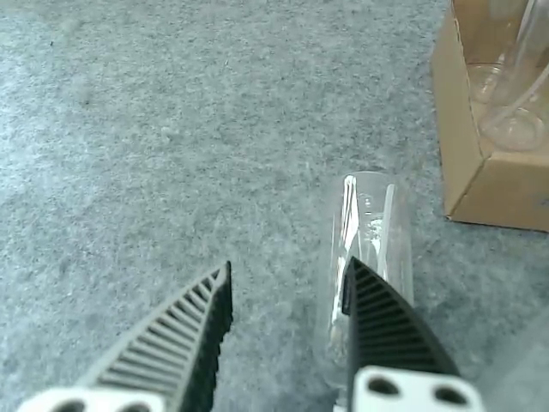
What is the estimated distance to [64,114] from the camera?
0.256 m

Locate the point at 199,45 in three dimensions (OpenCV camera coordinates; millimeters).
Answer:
(-55, -123, 285)

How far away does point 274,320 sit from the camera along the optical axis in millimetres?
182

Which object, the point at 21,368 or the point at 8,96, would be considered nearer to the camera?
the point at 21,368

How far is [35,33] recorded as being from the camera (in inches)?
11.93

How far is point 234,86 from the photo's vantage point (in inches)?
10.23

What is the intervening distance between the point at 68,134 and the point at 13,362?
13.8 cm

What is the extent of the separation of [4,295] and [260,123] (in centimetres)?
16.7

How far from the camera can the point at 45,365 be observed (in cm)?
17.7

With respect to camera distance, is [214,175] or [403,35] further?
[403,35]

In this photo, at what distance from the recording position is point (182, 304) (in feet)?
0.348

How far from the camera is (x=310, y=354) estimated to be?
177 mm

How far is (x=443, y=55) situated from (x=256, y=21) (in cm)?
14.0

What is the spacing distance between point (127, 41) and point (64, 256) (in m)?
0.172

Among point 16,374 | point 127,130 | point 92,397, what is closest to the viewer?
point 92,397

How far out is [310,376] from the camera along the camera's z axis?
17.3 centimetres

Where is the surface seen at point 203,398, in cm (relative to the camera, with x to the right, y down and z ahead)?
(-1.7, 4.4, 9.2)

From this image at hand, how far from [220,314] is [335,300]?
0.076m

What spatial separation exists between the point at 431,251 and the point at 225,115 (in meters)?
0.147

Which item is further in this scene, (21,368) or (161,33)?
(161,33)

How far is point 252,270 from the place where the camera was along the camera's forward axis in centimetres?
19.3

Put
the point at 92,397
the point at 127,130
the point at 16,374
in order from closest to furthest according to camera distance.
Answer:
the point at 92,397
the point at 16,374
the point at 127,130

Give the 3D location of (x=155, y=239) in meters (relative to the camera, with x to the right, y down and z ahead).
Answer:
(-0.063, 0.014, 0.204)
